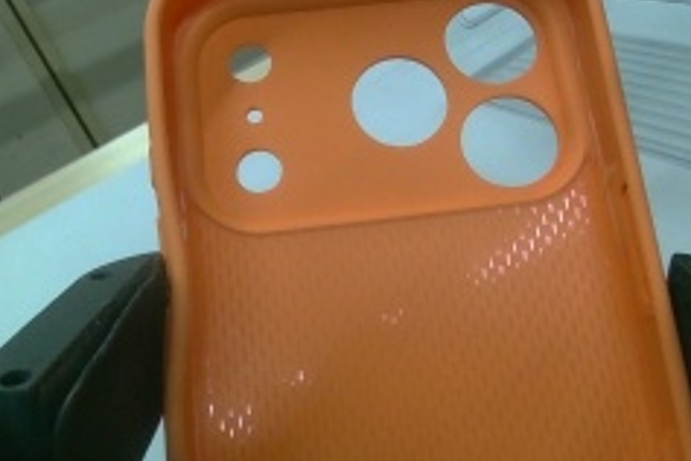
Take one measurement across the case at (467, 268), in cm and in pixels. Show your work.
True size ≈ 6.7 cm
Edge pixels: (173, 285), (656, 258)
Apparent size = √((656 - 173)² + (285 - 258)²) = 484 px
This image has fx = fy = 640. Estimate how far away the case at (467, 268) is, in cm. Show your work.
Distance = focal length × true size / apparent size = 640 × 6.7 / 484 = 8.9 cm
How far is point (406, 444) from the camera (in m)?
0.087
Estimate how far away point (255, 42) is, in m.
0.101
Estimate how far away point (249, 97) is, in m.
0.100
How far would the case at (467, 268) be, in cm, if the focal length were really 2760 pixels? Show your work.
Distance = focal length × true size / apparent size = 2760 × 6.7 / 484 = 38.2 cm
